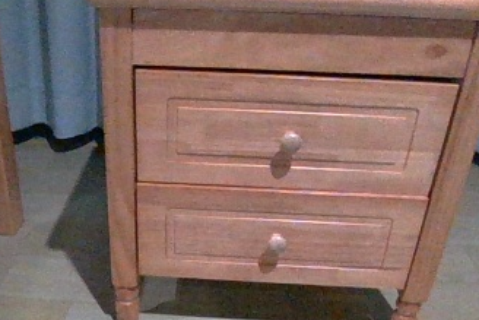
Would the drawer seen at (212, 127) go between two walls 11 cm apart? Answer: no
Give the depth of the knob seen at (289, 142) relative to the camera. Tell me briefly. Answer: Around 68.5 cm.
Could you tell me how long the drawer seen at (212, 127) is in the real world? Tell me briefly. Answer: 35.7 cm end to end.
